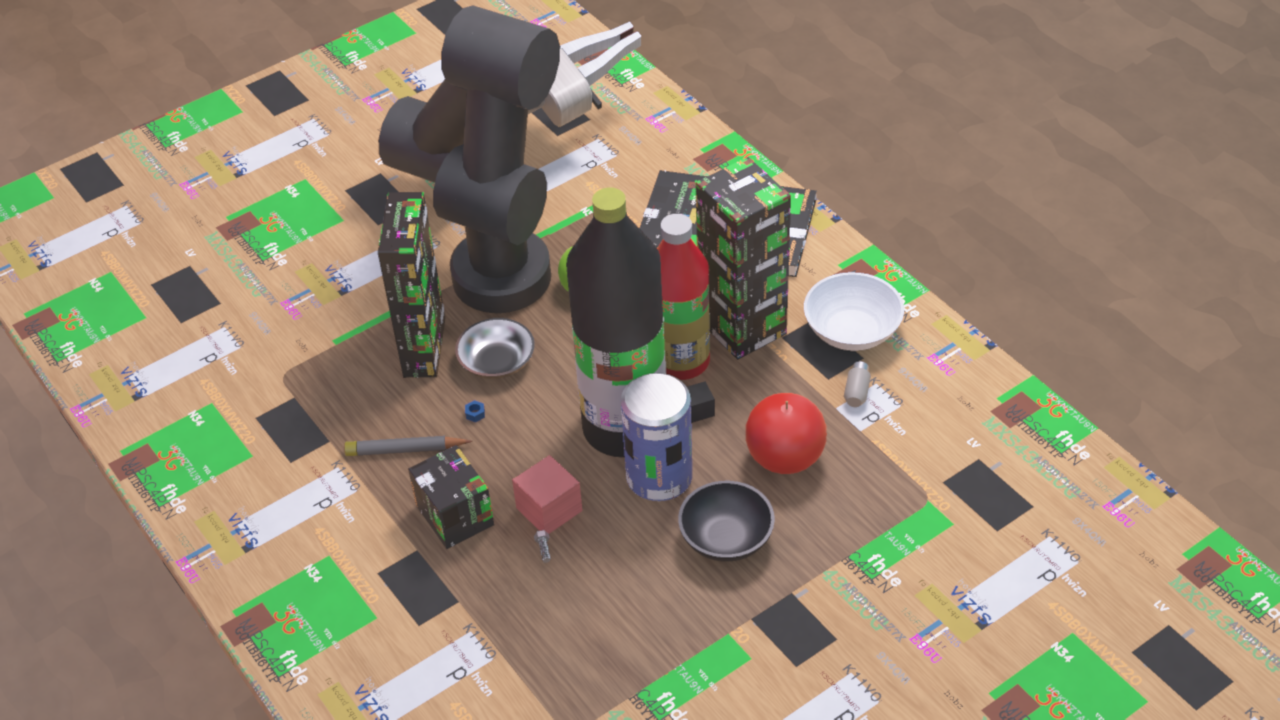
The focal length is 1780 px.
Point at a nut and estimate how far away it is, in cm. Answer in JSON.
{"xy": [473, 407], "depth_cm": 184.1}
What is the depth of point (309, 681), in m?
1.63
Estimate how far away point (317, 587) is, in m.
1.70
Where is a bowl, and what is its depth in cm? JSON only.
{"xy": [853, 310], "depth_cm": 191.5}
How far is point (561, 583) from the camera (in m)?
1.69
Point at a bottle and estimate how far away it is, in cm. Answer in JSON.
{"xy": [684, 300], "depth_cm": 177.5}
